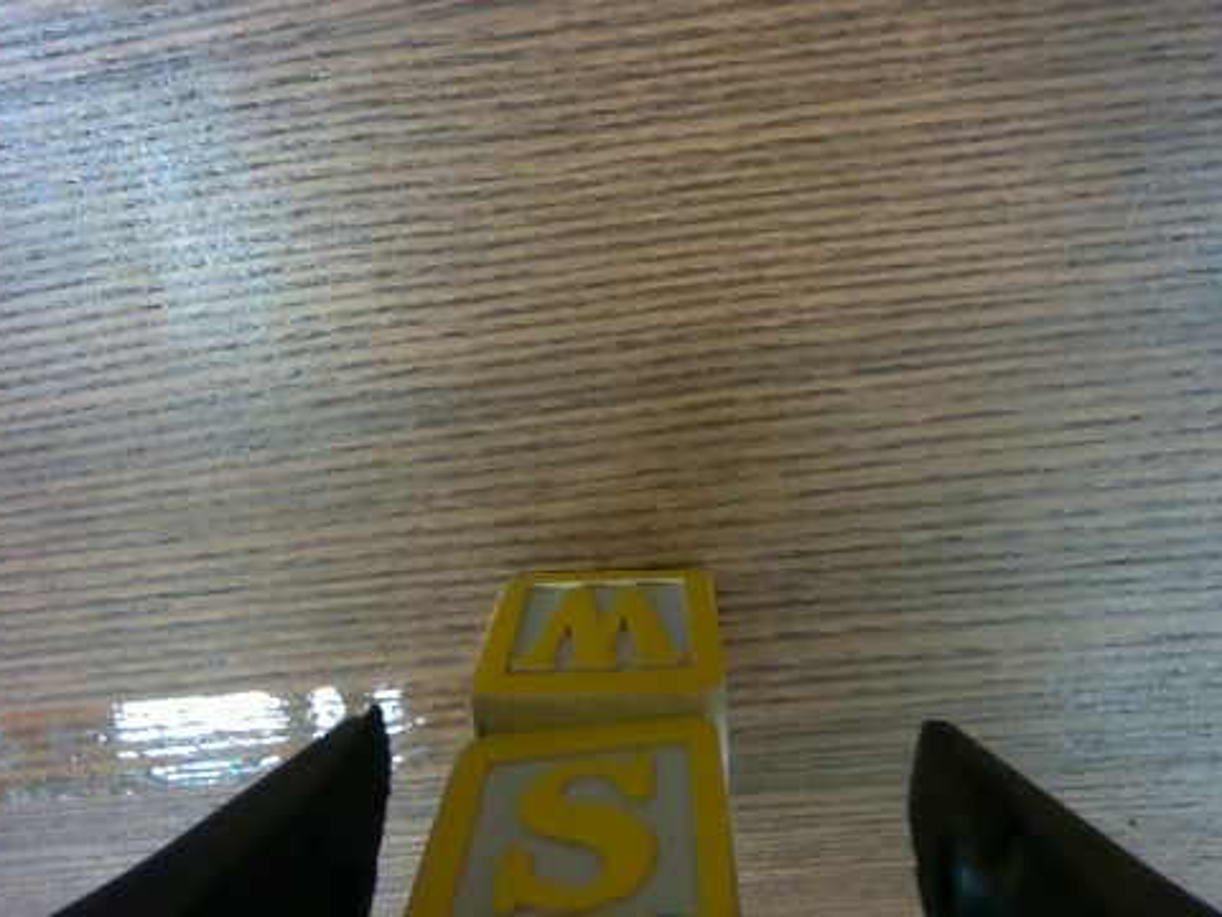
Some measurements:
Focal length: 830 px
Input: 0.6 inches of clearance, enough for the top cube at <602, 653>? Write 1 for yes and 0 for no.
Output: 0
